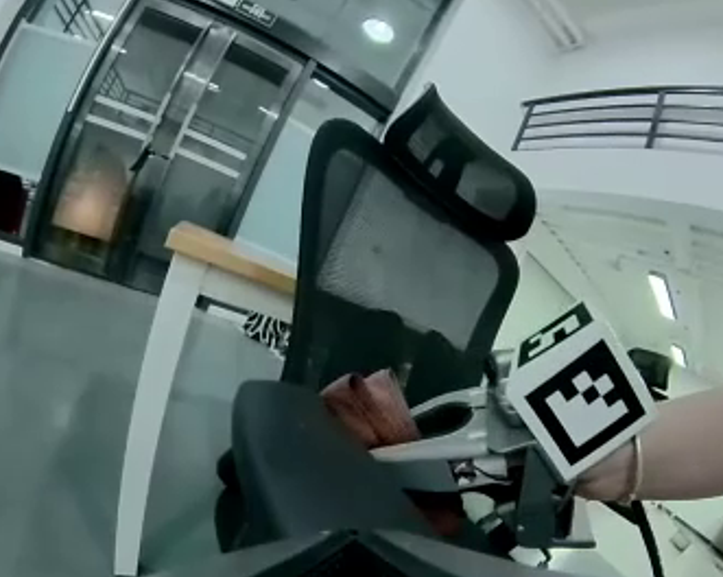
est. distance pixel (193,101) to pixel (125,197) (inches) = 37.8
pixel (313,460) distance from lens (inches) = 6.1
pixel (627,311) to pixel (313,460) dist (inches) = 262.9
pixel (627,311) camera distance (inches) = 194.9
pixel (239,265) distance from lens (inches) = 18.0
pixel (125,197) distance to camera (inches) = 95.8
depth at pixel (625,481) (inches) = 5.7
